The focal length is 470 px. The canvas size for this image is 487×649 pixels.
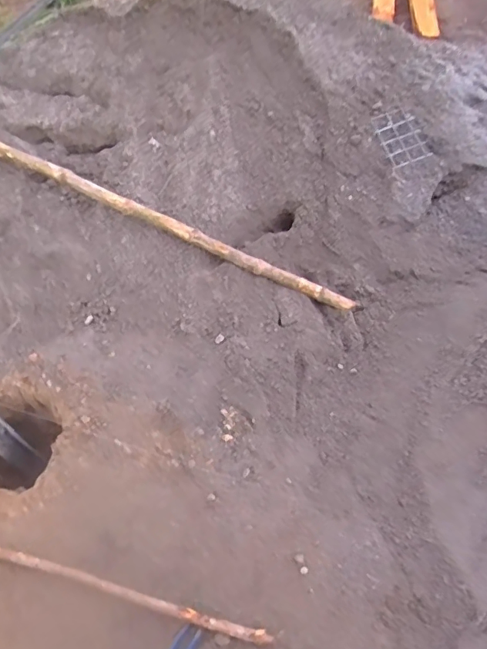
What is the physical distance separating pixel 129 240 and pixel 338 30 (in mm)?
1084

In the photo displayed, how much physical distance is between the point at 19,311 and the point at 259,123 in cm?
112.6

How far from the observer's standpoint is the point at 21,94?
1.795 metres

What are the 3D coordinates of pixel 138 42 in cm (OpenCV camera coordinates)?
(-39.6, -106.3, 175.6)

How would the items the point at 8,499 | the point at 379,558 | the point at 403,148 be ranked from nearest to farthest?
the point at 379,558 → the point at 8,499 → the point at 403,148

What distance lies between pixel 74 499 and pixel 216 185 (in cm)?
118.4

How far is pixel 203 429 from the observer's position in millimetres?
1567

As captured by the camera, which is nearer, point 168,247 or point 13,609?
point 13,609

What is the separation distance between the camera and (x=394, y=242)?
1669 millimetres

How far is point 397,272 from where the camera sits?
166.0 cm

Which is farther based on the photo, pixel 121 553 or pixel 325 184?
pixel 325 184

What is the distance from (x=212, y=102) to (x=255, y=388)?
1110 millimetres

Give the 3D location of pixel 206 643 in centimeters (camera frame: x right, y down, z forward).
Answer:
(-9.9, 84.4, 123.3)

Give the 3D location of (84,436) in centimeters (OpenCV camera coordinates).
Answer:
(-52.3, 36.9, 153.5)

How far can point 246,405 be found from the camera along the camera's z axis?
154.7 cm

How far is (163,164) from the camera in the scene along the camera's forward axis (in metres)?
1.804

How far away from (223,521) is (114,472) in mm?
381

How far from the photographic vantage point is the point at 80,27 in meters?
1.749

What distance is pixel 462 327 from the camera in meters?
1.577

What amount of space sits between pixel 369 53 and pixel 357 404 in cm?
125.2

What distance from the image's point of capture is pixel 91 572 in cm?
138.0

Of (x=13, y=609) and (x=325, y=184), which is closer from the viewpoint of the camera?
(x=13, y=609)

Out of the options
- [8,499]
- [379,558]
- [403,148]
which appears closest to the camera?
[379,558]
